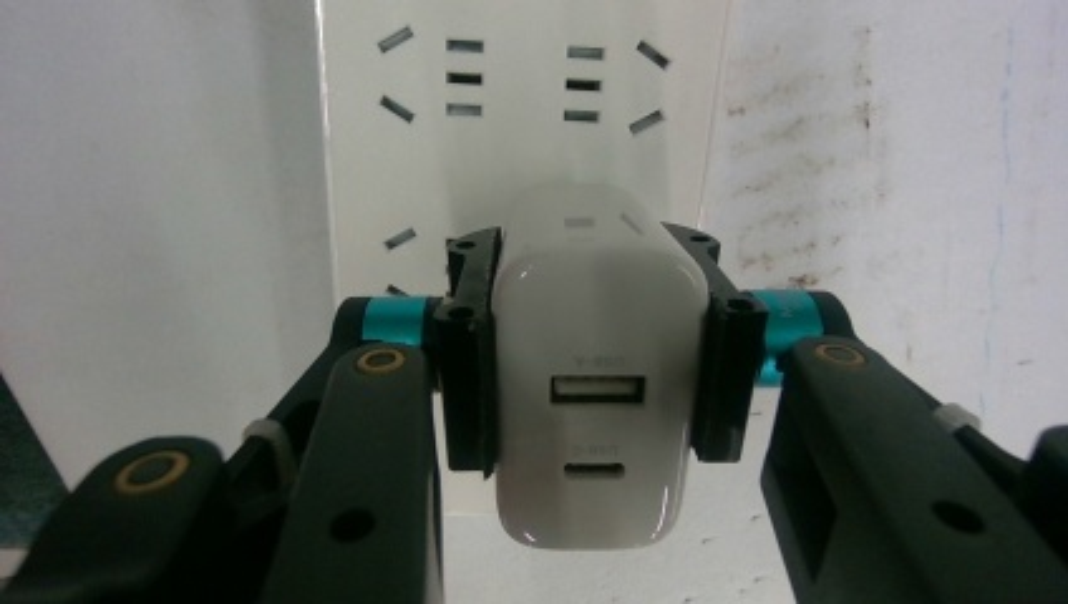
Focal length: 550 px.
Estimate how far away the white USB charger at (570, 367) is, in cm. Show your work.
True size: about 3.1 cm
Opposite edges: (497, 367), (696, 367)
Size in pixels = 696 - 497 = 199 px
Distance from the camera = focal length * true size / size in pixels = 550 * 3.1 / 199 = 8.6 cm
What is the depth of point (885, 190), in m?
0.155
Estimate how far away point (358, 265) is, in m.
0.127
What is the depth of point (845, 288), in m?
0.165
